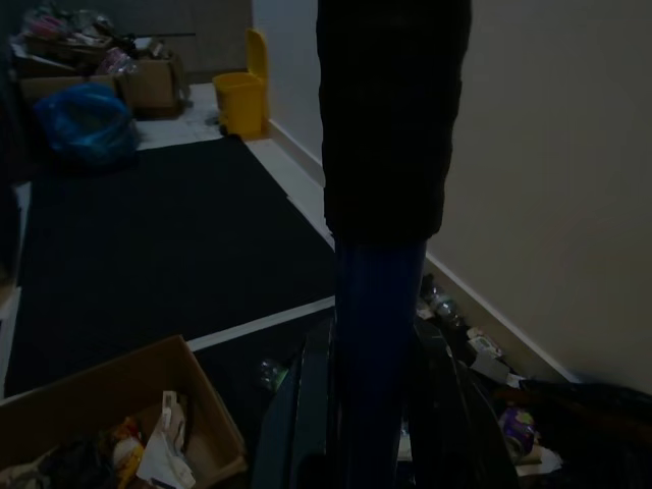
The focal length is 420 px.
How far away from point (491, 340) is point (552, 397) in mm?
218

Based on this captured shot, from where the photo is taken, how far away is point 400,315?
7.7 cm

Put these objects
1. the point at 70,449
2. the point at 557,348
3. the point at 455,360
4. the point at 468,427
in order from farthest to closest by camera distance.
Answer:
the point at 557,348, the point at 70,449, the point at 455,360, the point at 468,427

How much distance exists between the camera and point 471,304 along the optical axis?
3.580 ft

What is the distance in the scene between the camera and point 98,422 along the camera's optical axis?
79.9 cm

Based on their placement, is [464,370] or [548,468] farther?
[548,468]

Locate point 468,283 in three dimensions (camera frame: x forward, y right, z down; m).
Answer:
(1.109, 0.371, 0.105)

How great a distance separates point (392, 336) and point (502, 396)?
96.2cm

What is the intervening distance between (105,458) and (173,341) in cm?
23.3

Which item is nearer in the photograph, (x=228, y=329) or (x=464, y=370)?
(x=464, y=370)

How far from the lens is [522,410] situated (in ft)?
2.788

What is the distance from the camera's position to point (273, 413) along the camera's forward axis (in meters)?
0.084

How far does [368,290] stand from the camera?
0.243 feet

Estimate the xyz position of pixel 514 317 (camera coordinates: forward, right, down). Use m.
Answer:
(0.992, 0.446, 0.175)

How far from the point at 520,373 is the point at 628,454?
28.7cm

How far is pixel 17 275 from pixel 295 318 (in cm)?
80.6

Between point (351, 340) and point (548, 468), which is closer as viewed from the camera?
point (351, 340)

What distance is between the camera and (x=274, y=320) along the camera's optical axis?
1109mm

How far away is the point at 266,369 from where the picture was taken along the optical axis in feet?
3.037

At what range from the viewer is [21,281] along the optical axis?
115.8 centimetres

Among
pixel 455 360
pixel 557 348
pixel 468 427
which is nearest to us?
pixel 468 427

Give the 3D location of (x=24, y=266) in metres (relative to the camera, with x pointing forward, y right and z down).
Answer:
(1.208, -0.889, 0.065)

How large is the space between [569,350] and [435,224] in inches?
38.39
